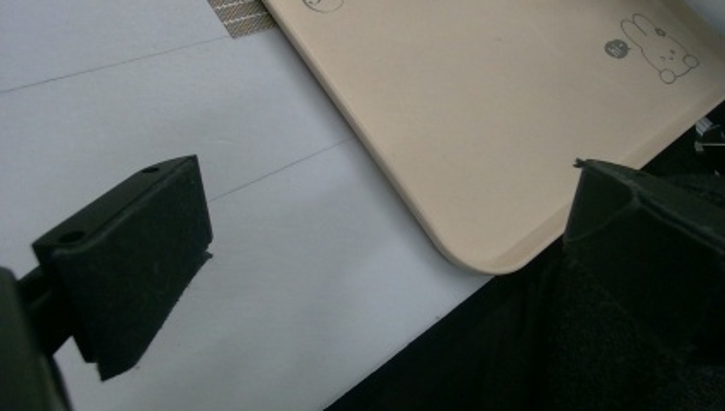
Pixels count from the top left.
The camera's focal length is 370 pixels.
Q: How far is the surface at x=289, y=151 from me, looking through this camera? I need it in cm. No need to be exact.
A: 20 centimeters
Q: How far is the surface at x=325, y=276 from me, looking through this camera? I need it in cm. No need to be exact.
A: 18 centimeters
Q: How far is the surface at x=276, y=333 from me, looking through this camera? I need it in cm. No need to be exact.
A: 16 centimeters
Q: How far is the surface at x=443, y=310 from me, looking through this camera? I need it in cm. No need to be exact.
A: 19 centimeters
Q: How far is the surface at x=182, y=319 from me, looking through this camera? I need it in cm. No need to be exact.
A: 15 centimeters
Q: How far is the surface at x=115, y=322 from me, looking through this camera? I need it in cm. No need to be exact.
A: 6 centimeters
